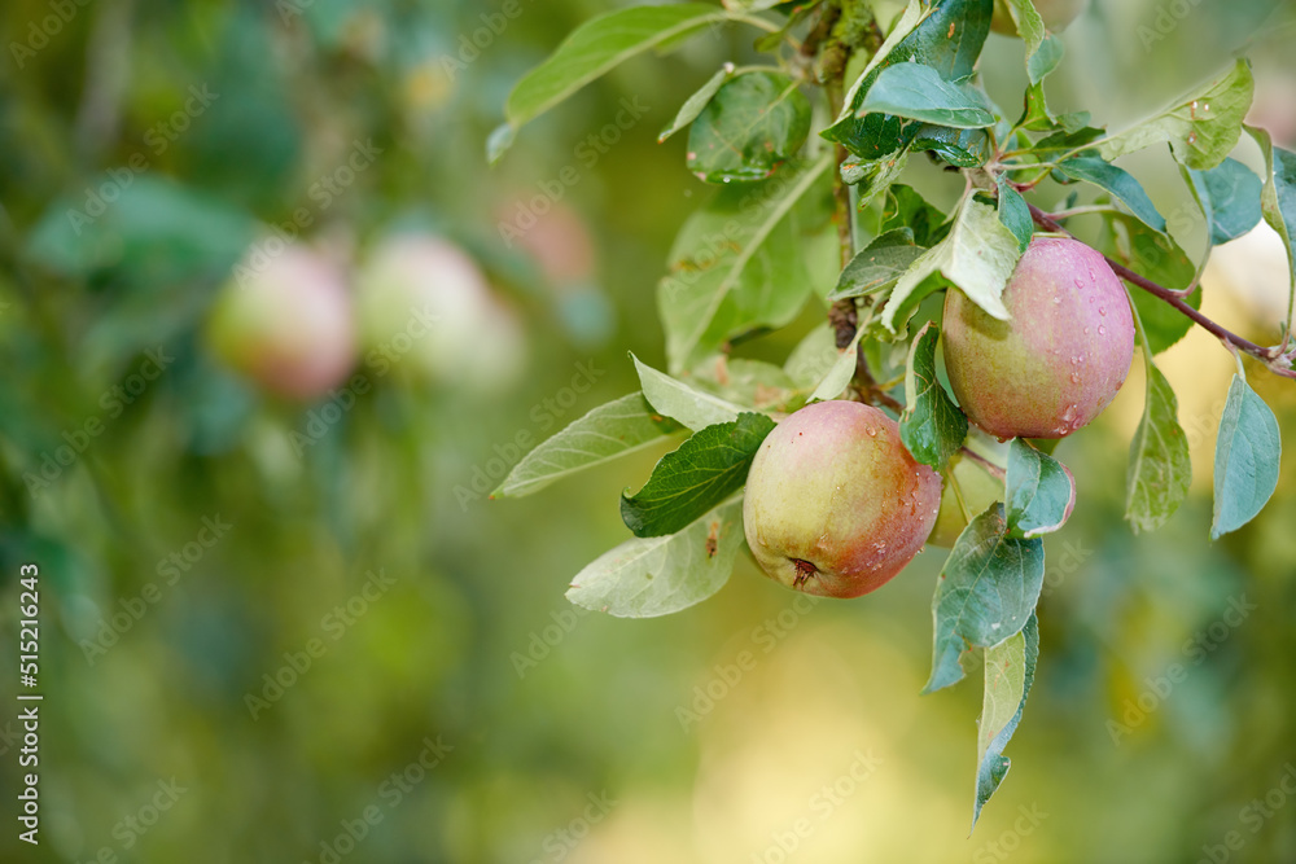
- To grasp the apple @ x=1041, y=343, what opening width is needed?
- 6.3 centimetres.
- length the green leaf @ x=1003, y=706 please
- 6.8 centimetres.
